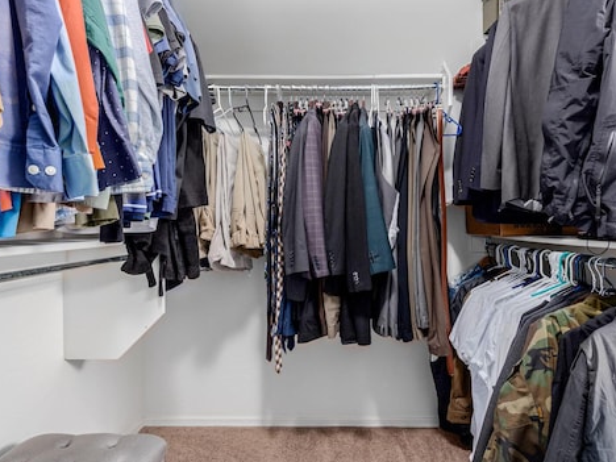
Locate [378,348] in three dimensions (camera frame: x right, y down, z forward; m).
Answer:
(0.39, 0.64, 2.01)

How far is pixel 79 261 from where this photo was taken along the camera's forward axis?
147 centimetres

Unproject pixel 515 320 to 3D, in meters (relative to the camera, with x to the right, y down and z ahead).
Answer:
(0.62, 0.26, 1.07)

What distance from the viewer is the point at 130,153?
2.29ft

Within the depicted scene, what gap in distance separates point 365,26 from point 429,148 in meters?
0.82

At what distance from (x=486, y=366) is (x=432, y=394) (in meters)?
0.93

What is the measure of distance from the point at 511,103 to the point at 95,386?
6.35 ft

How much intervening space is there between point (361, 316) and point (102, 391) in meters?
1.20

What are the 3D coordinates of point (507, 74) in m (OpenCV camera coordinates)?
(0.60, -0.47, 1.07)

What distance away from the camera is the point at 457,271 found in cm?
196

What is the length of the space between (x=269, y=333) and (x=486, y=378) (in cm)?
92

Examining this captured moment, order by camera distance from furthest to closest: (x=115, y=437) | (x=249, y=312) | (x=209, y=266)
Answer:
(x=249, y=312) → (x=209, y=266) → (x=115, y=437)

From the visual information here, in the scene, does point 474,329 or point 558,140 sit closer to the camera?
point 558,140

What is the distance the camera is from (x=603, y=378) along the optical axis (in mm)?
684

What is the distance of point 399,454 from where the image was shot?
5.77 ft

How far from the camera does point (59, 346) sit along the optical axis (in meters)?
1.45

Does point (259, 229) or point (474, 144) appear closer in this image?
point (474, 144)

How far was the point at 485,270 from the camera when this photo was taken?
5.54 feet

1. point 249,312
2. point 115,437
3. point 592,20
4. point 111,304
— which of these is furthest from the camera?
point 249,312

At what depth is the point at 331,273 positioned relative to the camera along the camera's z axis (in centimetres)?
150

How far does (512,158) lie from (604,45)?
320 mm

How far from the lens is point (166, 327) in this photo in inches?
82.5
